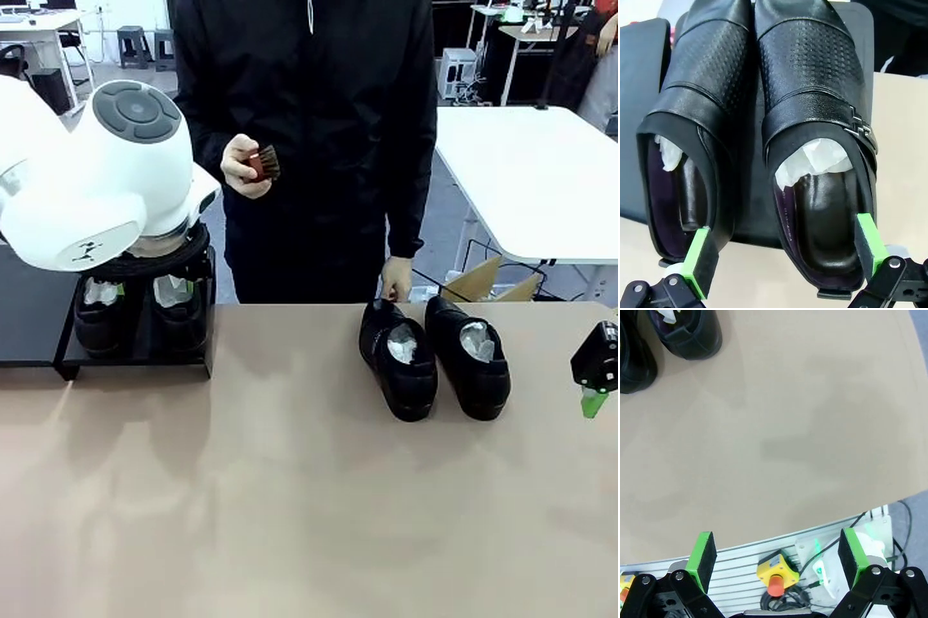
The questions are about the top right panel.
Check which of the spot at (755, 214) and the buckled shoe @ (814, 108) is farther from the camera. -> the spot at (755, 214)
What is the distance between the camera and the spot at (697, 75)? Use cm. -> Its depth is about 18.0 cm.
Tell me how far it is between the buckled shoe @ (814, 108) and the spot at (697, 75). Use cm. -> I'd say 9.2 cm.
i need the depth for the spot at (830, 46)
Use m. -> Around 0.178 m.
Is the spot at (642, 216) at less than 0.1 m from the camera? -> No
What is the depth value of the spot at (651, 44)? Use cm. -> Looks like 26.1 cm.
